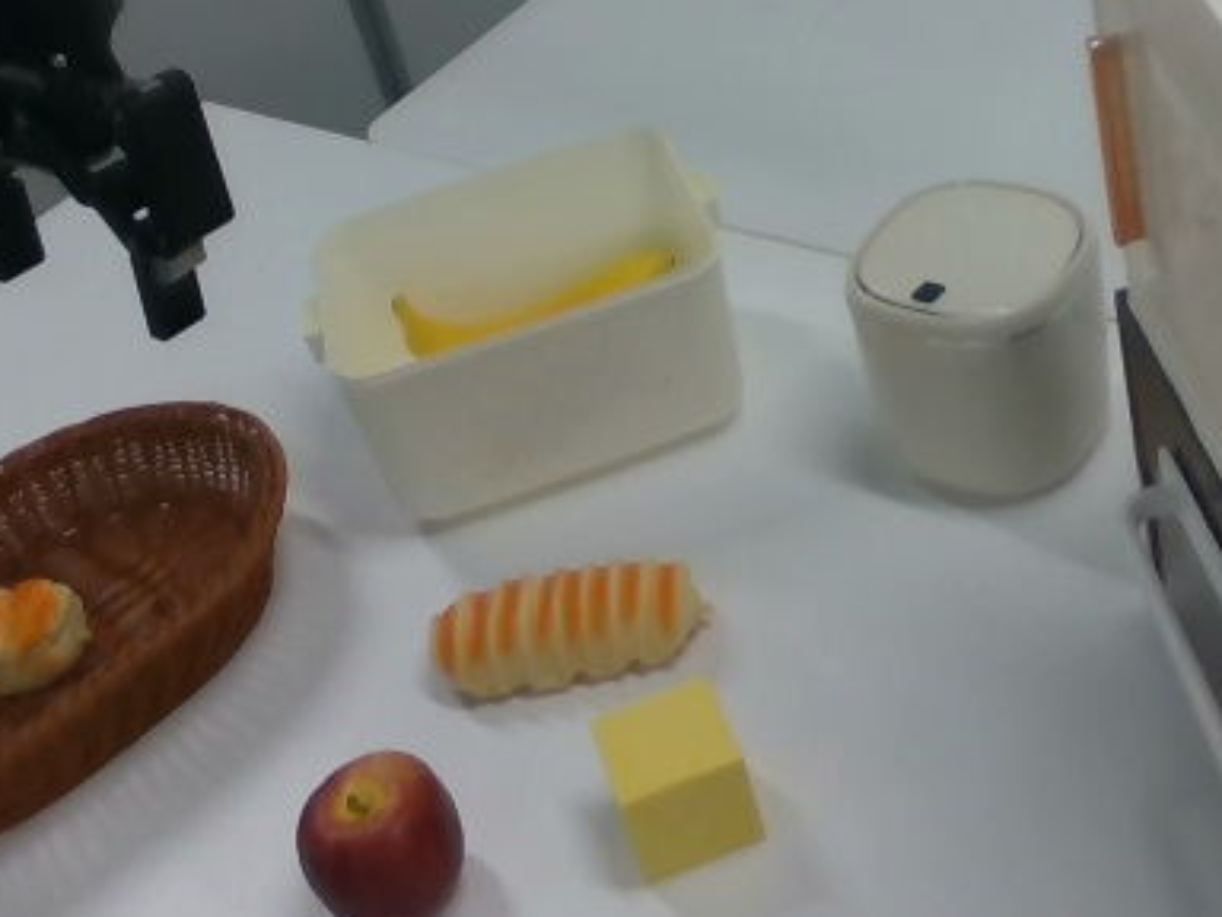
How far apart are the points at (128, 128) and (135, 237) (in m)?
0.05
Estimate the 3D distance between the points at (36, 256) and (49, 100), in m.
0.11
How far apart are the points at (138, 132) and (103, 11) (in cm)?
4.9
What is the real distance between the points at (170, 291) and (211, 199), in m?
0.04
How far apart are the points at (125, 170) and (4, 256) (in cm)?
10.0
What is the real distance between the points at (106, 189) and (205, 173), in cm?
3.6
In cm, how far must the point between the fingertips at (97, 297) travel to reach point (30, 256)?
4.4
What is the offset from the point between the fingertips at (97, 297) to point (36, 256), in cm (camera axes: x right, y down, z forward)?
-3.2, -1.5, 2.6
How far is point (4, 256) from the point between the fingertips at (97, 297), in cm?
4.5
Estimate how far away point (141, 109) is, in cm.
64.9
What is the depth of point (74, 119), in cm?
66.9
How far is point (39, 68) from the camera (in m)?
0.67
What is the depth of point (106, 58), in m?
0.67
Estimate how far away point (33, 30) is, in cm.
64.8
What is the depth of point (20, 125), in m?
0.68
